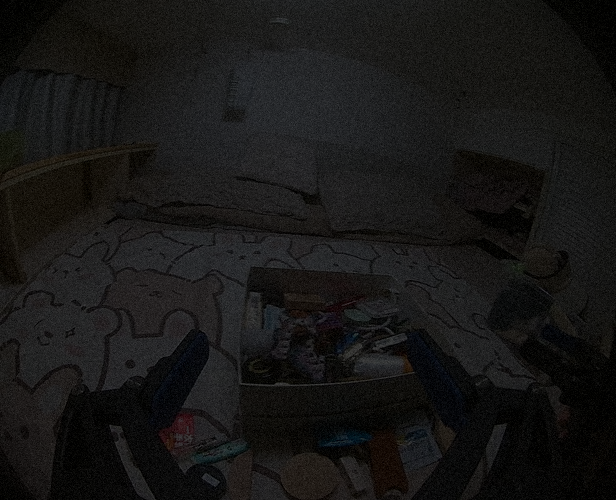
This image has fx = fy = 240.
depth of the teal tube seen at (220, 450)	210 millimetres
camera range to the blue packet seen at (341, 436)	229 millimetres
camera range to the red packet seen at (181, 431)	220 millimetres
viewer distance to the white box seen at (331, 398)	238 millimetres
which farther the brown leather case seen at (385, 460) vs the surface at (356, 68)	The surface at (356, 68)
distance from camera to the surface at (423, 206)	1119 millimetres
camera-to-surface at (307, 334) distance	296 millimetres
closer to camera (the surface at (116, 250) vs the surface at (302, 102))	The surface at (116, 250)
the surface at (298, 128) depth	1160 millimetres
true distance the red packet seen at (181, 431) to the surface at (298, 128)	1358 millimetres
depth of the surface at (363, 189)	1094 millimetres
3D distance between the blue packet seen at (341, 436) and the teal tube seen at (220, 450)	152 millimetres
